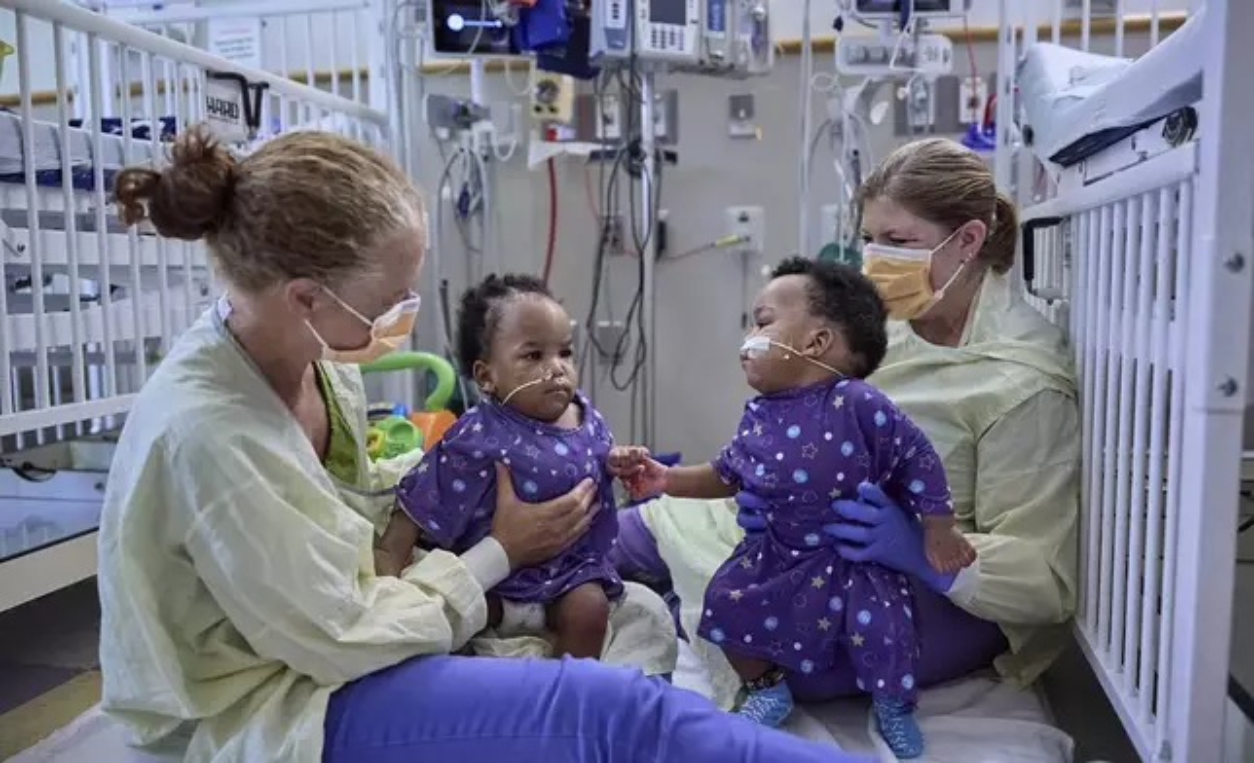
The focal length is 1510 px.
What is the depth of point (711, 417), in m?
4.069
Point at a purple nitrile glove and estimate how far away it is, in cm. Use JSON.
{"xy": [885, 536], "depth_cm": 194.7}
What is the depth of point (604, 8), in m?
3.284
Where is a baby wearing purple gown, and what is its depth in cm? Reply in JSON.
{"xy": [795, 501], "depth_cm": 199.4}
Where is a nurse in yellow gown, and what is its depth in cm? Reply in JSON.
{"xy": [966, 419], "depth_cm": 217.6}
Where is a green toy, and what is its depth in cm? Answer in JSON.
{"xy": [402, 421], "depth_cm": 271.9}
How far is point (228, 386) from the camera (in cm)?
169.2
